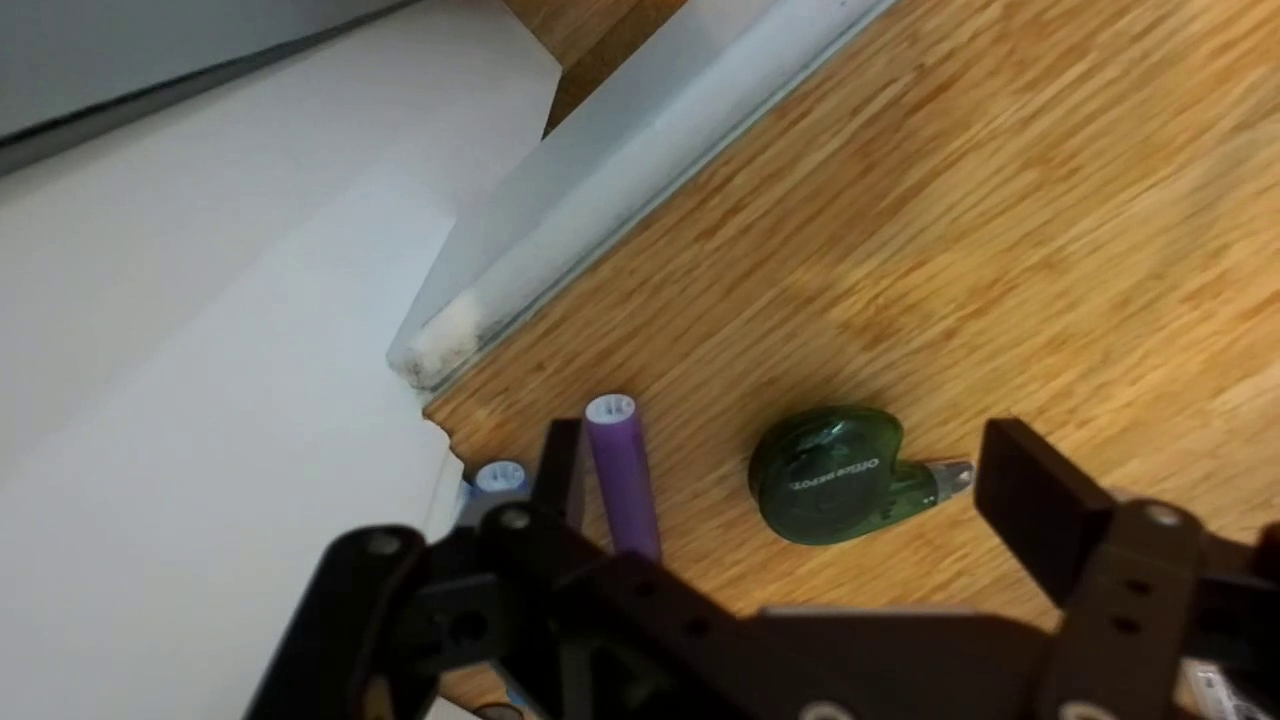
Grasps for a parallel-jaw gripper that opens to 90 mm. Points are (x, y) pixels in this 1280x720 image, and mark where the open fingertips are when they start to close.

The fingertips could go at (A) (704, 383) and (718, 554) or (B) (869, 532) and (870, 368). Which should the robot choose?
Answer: B

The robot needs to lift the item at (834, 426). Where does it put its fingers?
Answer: [[758, 526], [828, 377]]

